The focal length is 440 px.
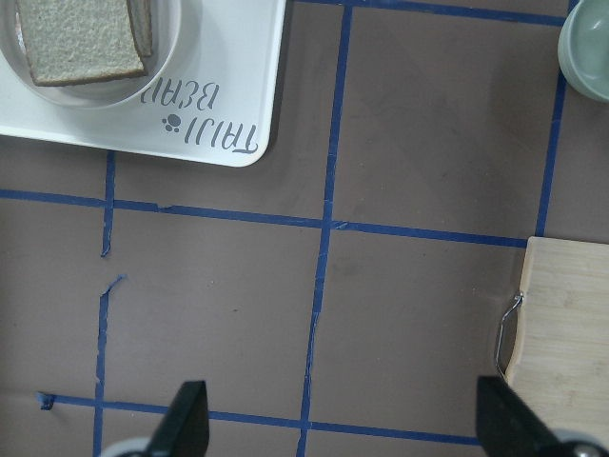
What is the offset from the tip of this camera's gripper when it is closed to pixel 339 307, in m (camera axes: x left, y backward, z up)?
(-0.026, -0.346, -0.033)

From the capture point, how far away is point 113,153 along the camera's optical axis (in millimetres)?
491

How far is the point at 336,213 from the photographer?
19.45 inches

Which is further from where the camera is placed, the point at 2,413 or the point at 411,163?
the point at 2,413

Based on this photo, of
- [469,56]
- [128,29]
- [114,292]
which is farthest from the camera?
[114,292]

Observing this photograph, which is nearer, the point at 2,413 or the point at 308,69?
the point at 308,69

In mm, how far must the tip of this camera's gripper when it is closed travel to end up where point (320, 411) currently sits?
393

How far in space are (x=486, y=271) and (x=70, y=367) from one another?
493mm

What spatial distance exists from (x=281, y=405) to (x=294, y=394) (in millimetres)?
20

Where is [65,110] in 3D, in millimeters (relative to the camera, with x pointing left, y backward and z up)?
(266, -487, 130)

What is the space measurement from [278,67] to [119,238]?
0.259 metres

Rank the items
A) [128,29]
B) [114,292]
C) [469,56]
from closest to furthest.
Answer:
1. [128,29]
2. [469,56]
3. [114,292]

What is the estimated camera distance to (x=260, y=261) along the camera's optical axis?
1.644 feet

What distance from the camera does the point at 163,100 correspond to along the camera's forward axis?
484 millimetres

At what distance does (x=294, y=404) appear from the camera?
1.704ft

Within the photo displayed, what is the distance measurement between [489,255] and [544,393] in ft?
0.552

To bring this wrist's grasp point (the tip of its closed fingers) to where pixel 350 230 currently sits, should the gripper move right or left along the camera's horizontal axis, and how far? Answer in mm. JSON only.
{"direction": "right", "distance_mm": 38}

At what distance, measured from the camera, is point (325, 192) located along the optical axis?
1.613ft

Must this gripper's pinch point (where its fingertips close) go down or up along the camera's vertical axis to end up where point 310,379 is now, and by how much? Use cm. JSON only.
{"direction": "down", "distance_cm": 11.8}

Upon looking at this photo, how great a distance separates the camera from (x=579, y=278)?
48.4 centimetres

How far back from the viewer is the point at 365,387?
516 millimetres

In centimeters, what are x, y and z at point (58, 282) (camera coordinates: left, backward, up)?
(28.4, -50.5, -6.1)

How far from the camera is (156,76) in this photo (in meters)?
0.471

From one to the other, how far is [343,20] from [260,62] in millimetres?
99

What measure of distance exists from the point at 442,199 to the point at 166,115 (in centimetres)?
31.7

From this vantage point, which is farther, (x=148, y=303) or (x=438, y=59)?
(x=148, y=303)

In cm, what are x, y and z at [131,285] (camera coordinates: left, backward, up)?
(19.9, -50.4, -6.4)
